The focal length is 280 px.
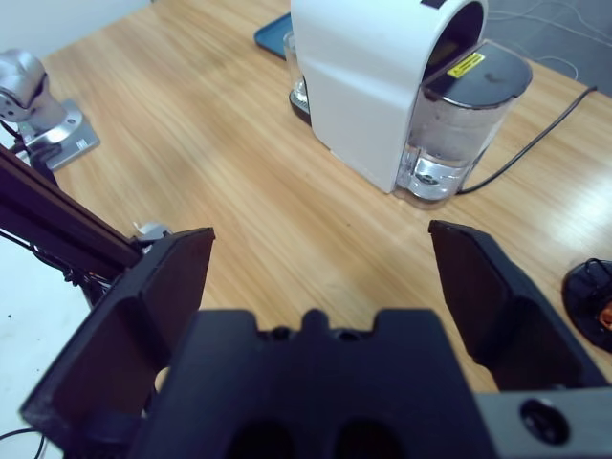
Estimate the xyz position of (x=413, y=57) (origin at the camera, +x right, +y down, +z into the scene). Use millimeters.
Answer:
(88, -165, 251)

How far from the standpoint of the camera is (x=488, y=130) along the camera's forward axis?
0.907 ft

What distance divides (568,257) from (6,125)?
3.109 ft

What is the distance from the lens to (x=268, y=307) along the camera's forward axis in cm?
34.9

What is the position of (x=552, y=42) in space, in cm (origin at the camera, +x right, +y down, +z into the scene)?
(146.6, -123.8, 167.9)

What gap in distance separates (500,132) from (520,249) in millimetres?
206

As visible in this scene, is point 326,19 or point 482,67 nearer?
point 482,67

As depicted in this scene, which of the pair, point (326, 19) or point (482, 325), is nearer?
point (482, 325)

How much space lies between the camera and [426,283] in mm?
345

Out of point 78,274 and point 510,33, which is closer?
point 78,274

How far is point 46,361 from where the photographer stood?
35.5 centimetres

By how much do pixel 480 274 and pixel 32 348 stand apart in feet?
1.716

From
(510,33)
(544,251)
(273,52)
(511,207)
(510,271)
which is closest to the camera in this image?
(510,271)

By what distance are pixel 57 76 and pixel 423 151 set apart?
86.8cm

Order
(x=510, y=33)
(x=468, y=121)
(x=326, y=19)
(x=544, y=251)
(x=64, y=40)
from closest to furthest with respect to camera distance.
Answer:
(x=468, y=121)
(x=326, y=19)
(x=544, y=251)
(x=64, y=40)
(x=510, y=33)

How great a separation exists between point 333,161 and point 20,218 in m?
0.368

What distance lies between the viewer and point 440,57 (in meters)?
0.276

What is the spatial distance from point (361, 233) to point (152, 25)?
810 millimetres

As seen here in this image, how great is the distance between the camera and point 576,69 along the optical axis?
155.4 centimetres

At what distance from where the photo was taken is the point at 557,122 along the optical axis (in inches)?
17.30

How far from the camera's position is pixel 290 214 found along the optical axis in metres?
0.410

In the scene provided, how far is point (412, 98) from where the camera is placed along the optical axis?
0.274 metres

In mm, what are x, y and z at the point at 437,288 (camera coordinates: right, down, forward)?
(148, 54, 340)
